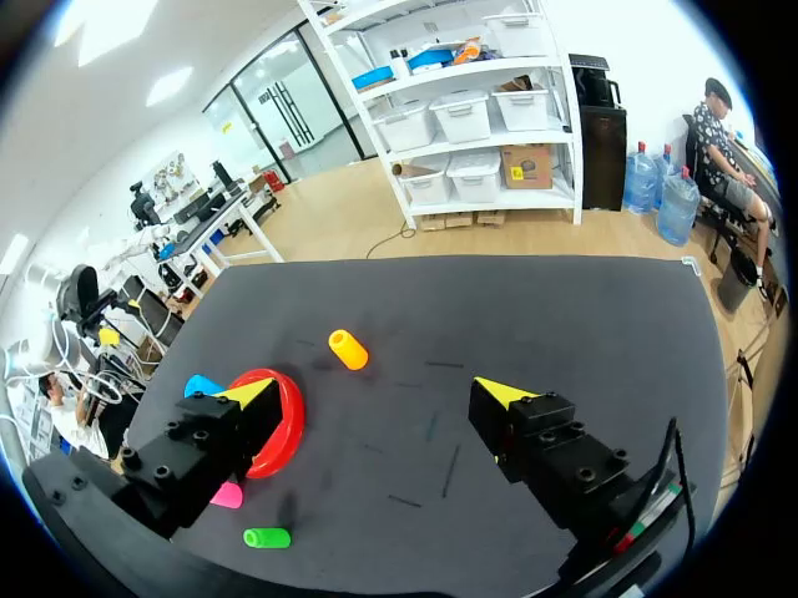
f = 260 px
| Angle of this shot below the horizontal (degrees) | 46 |
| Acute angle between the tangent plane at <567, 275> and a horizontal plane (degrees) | 0 |
